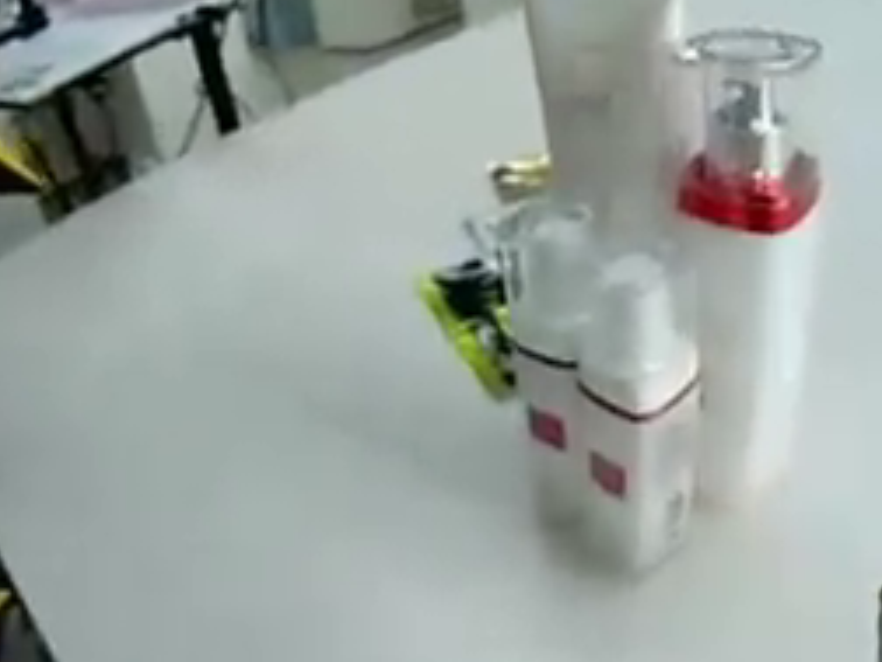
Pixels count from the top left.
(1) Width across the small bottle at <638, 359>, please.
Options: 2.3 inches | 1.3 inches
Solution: 1.3 inches
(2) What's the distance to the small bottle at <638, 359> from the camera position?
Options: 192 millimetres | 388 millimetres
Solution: 192 millimetres
